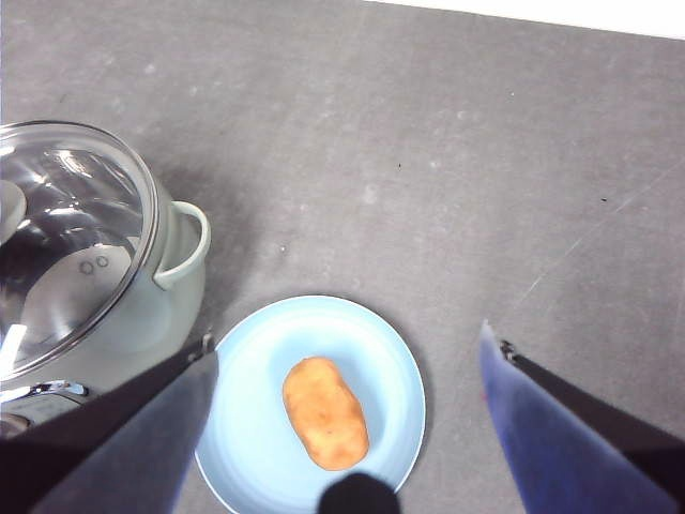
Which of the gripper's sides, right or left, faces away from the steamer from the wrist camera's view?
(A) right
(B) left
=> (A)
If you cropped inward from the left edge of this photo, which would be cut off first, the steamer or the potato?
(A) the steamer
(B) the potato
=> (A)
In pixel coordinates with the origin at the top-left and y increasing downward, which has the larger y value: the potato or the steamer?
(A) the potato
(B) the steamer
=> (A)
